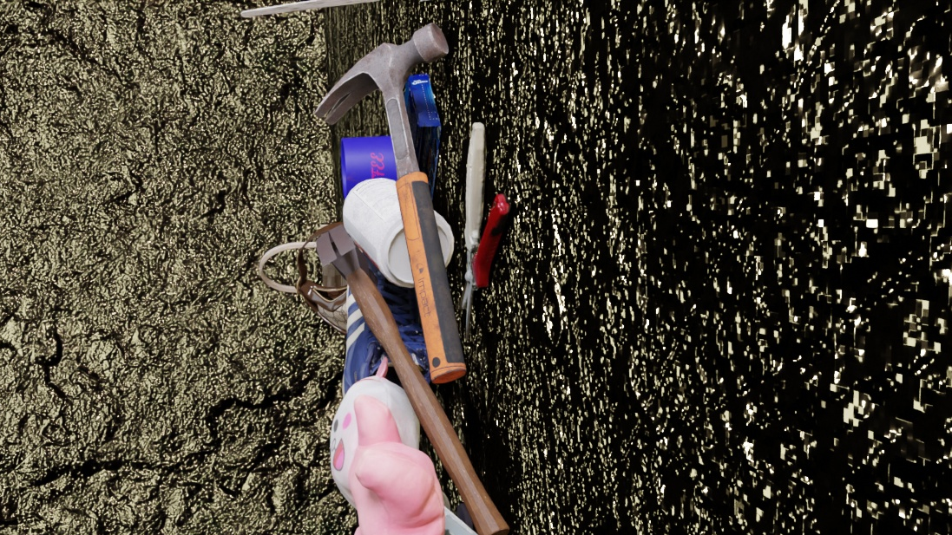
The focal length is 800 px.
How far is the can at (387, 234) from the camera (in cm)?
79.8
